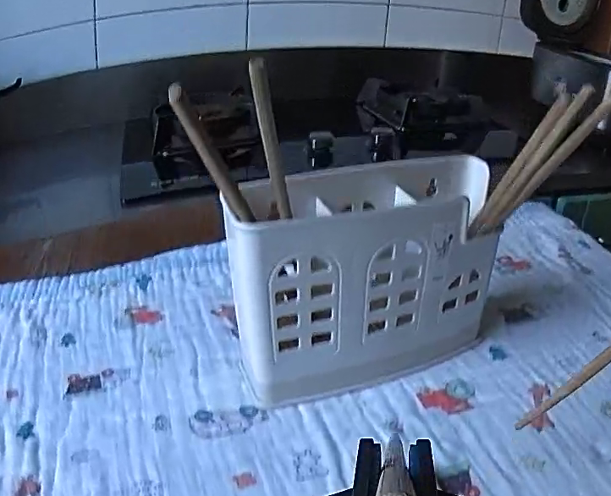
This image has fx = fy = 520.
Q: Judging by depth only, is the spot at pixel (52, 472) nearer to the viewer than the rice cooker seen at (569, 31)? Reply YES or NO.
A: YES.
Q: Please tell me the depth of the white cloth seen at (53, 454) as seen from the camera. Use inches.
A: Around 12.5 in.
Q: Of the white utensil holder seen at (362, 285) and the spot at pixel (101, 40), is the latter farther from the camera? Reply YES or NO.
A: YES.
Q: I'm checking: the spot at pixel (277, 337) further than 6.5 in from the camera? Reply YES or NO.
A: YES.
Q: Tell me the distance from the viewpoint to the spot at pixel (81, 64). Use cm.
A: Around 100.7 cm.
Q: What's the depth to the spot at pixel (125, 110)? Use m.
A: Around 1.059 m.
